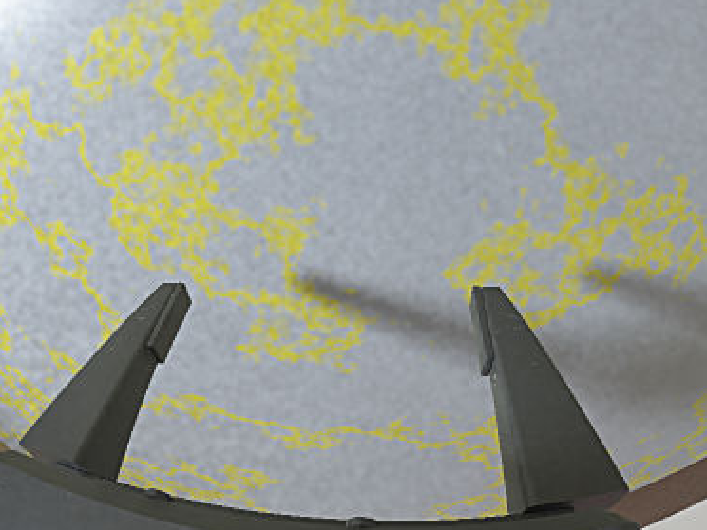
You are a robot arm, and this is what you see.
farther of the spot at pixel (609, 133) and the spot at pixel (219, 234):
the spot at pixel (219, 234)
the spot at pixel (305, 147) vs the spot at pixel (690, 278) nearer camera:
the spot at pixel (305, 147)
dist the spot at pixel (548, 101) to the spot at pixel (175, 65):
4 in
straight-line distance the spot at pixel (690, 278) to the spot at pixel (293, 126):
7 in
